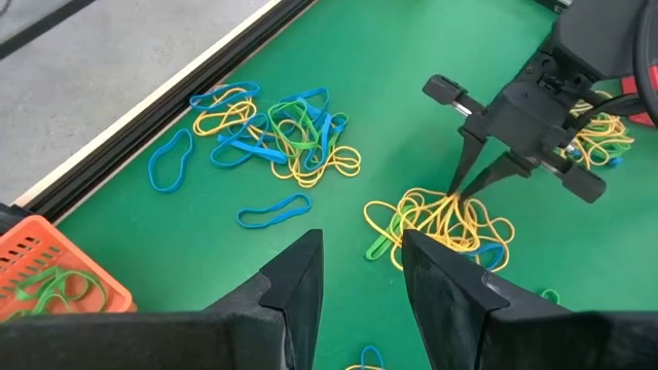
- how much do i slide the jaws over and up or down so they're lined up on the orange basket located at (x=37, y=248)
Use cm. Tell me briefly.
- You'd go 25.8 cm to the left and 8.6 cm down.
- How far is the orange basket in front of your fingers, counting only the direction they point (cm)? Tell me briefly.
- Approximately 14.5 cm.
